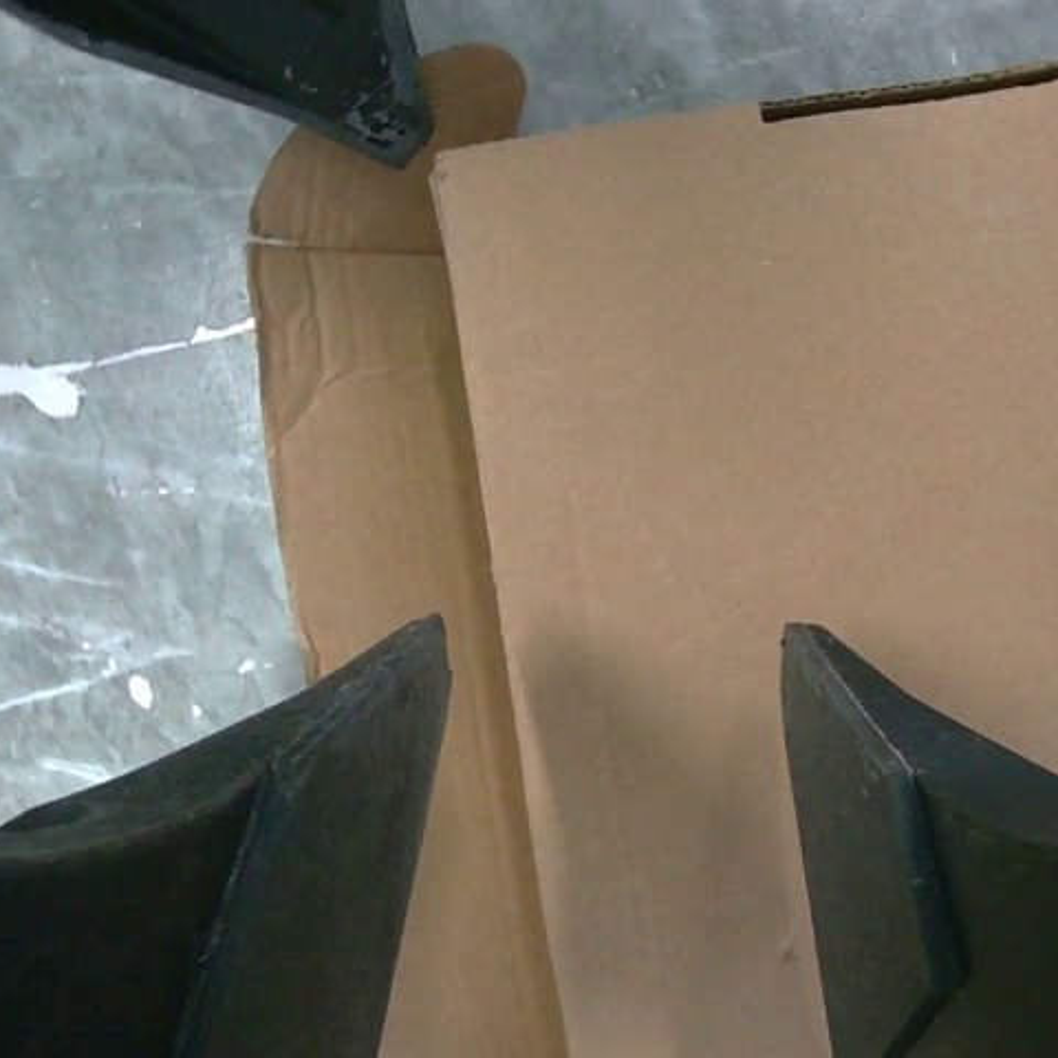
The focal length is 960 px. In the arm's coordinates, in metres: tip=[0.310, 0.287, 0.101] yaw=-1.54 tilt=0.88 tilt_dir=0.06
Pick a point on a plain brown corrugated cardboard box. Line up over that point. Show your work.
Plain brown corrugated cardboard box: at (968, 375)
Spot straight below the gripper: (626, 627)
Offset right in the image ≈ 0.061 m
Offset up in the image ≈ 0.046 m
Image right, in the arm's axes = (cos(yaw), sin(yaw)) = (cos(-1.54), sin(-1.54)) = (0.031, -1.000)
Image up, in the arm's axes = (-sin(yaw), cos(yaw)) = (1.000, 0.031)
Move = offset right × image right + offset up × image up = 0.061 × (0.031, -1.000) + 0.046 × (1.000, 0.031) = (0.048, -0.060) m
Goal = tip + move = (0.310, 0.287) + (0.048, -0.060) = (0.358, 0.227) m
Distance to move = √(0.048² + (-0.060)²) = 0.077 m
Lined up before moving (within 0.02 m)? 0.077 ≥ 0.02, so no
